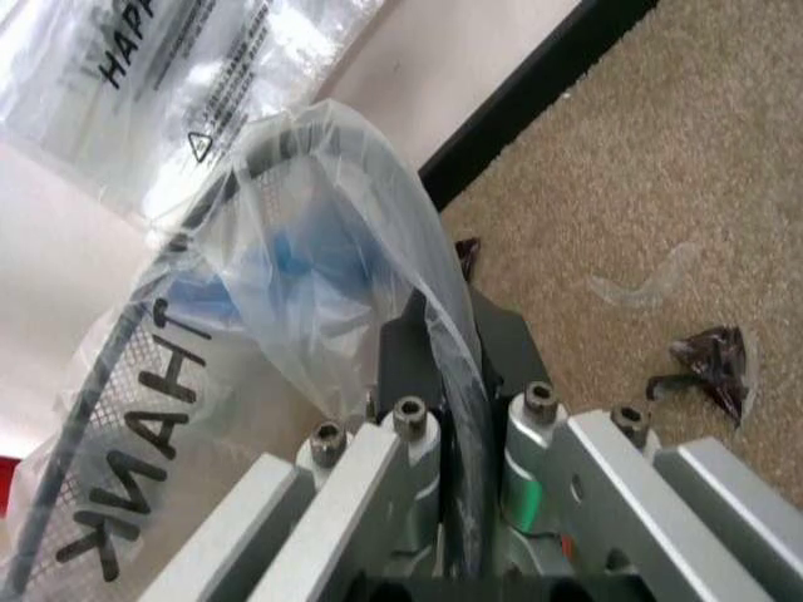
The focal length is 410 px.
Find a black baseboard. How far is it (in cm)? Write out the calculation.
Position in the image: (453, 166)
Edges: (516, 72), (549, 106)
Size in the image = √((549 − 516)² + (106 − 72)²) = 47 px
Real size ≈ 4.7 cm
Distance from the camera = focal length × real size ÷ size in the image = 410 × 4.7 ÷ 47 = 41.0 cm
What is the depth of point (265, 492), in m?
0.071
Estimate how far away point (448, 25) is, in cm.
34.8
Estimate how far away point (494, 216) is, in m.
0.423
